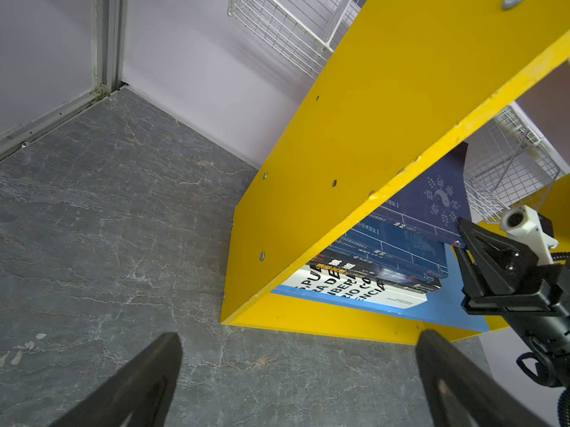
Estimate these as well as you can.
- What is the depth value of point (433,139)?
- 4.9 inches
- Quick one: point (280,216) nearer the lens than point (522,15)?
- no
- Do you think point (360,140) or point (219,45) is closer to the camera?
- point (360,140)
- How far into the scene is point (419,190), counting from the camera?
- 10.4 inches
